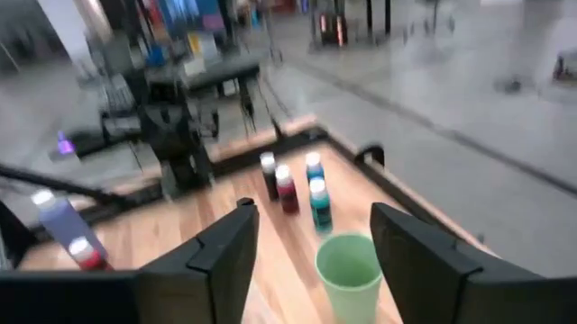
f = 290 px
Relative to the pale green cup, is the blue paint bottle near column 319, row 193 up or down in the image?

Up

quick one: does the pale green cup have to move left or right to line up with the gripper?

Left

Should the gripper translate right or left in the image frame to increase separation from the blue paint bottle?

Left

